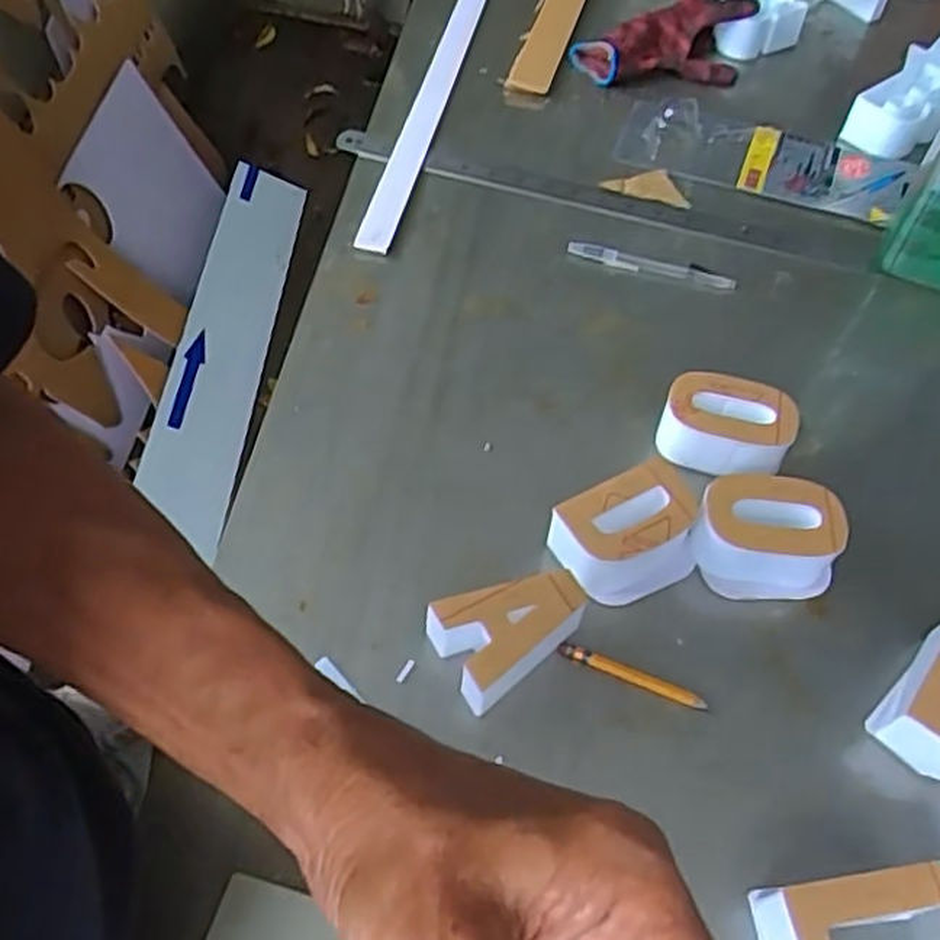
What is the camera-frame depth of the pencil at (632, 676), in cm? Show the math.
Edge pixels: (559, 646), (707, 707)
Physical size parallel to the image plane ~ 9.5 cm
Size in the image = sqrt((707 - 559)**2 + (707 - 646)**2) = 160 px
Focal length ~ 870 px
Depth = focal length * physical size / size in the image = 870 * 9.5 / 160 = 51.7 cm
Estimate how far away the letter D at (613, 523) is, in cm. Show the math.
Edge pixels: (561, 566), (696, 499)
Physical size parallel to the image plane ~ 9.4 cm
Size in the image = sqrt((696 - 561)**2 + (566 - 499)**2) = 151 px
Depth = focal length * physical size / size in the image = 870 * 9.4 / 151 = 54.2 cm
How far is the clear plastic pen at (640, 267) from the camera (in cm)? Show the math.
Edge pixels: (566, 249), (736, 284)
Physical size parallel to the image plane ~ 14.3 cm
Size in the image = sqrt((736 - 566)**2 + (284 - 249)**2) = 174 px
Depth = focal length * physical size / size in the image = 870 * 14.3 / 174 = 71.5 cm
